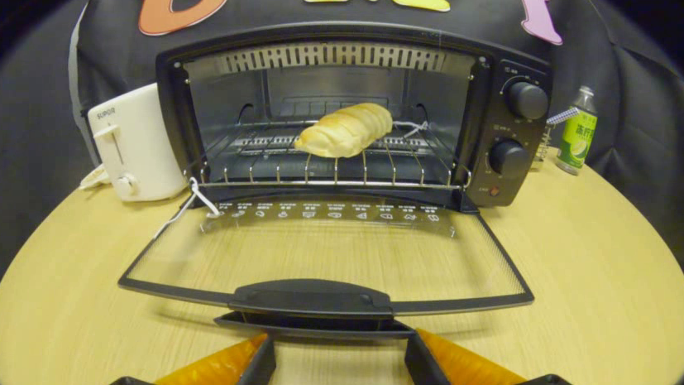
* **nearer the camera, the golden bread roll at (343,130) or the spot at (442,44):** The spot at (442,44).
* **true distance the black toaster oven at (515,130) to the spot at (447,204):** 10.7 cm.
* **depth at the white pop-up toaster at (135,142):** 21.9 cm.
